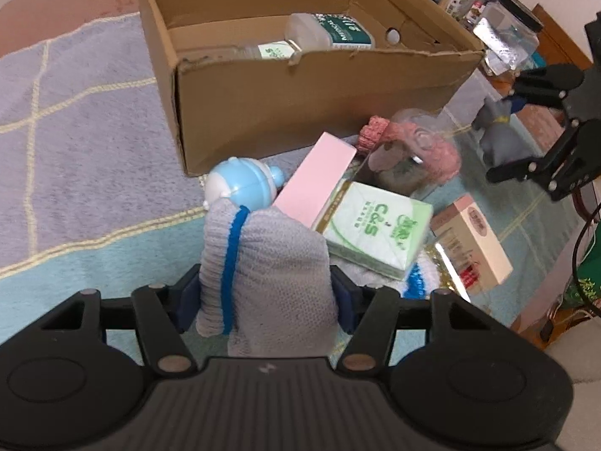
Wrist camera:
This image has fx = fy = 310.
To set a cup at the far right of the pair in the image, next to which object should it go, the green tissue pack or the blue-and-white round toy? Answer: the green tissue pack
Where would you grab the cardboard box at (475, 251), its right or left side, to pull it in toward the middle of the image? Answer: left
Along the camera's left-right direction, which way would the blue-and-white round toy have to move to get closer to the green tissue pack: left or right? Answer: right
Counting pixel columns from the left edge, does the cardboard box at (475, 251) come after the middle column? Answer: yes
